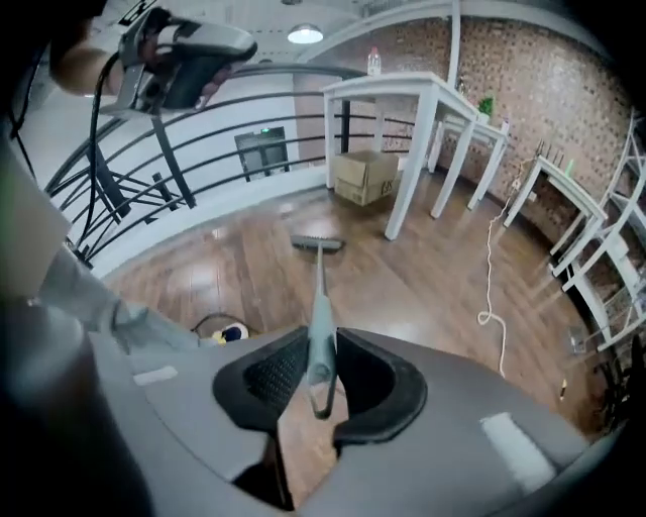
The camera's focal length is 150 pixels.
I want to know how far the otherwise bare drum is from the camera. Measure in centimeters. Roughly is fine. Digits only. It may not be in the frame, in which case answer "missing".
missing
Which is farther away in this picture, pixel <394, 303> or pixel <194, 186>?
pixel <194, 186>
